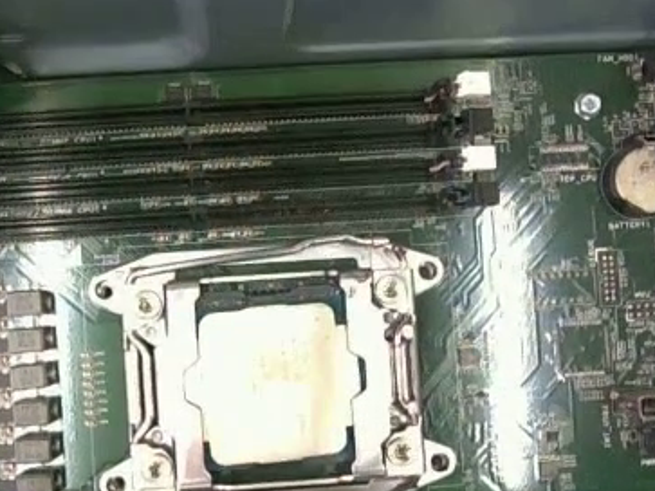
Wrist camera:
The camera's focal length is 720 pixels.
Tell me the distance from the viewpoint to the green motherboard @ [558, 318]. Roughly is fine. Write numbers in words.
two hundred twenty millimetres

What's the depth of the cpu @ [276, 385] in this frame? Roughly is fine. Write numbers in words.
one hundred ninety-nine millimetres

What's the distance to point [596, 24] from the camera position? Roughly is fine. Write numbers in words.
two hundred thirteen millimetres

